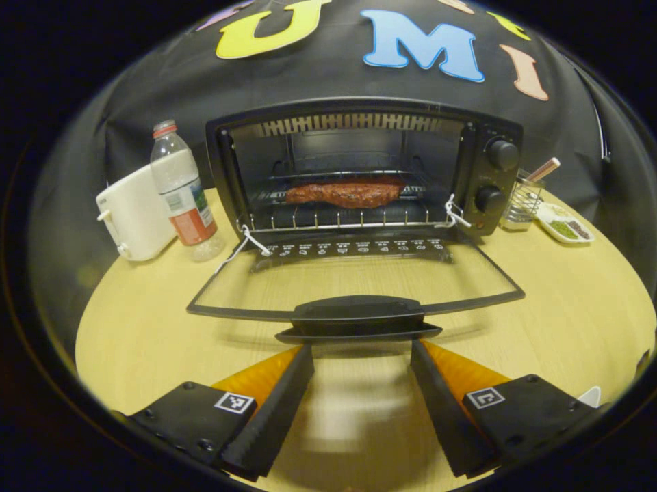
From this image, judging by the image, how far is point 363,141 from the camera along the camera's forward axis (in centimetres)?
42.3

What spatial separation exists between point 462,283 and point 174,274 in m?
0.397

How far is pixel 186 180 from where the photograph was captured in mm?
226

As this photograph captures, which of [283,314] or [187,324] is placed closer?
[283,314]

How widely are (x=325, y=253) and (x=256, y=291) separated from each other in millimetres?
98

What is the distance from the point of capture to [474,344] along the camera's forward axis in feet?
0.479

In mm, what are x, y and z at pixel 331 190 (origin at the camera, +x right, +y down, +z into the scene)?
(3, -94, 316)

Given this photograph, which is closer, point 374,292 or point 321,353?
point 321,353

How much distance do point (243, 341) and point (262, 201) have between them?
8.26 inches

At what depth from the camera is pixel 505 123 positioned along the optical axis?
0.139 m

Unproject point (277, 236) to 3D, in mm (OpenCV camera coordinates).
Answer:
(-68, -14, 285)

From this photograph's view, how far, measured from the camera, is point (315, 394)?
0.439 feet

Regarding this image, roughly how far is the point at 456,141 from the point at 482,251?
0.518 ft

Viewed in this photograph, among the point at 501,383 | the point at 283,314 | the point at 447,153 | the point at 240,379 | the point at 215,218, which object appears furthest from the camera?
the point at 215,218

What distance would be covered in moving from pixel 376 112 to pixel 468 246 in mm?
218

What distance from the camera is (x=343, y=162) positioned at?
435mm

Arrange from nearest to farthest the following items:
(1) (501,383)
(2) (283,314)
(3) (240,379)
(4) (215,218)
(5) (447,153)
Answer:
(1) (501,383)
(3) (240,379)
(2) (283,314)
(5) (447,153)
(4) (215,218)

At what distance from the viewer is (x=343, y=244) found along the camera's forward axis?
0.276m

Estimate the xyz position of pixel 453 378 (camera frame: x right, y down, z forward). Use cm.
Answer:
(6.0, 7.6, 7.7)

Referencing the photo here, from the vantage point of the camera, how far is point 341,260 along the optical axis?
0.265 m

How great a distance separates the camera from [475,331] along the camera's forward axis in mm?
157

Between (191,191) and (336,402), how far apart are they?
0.304 metres

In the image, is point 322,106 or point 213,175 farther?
point 213,175
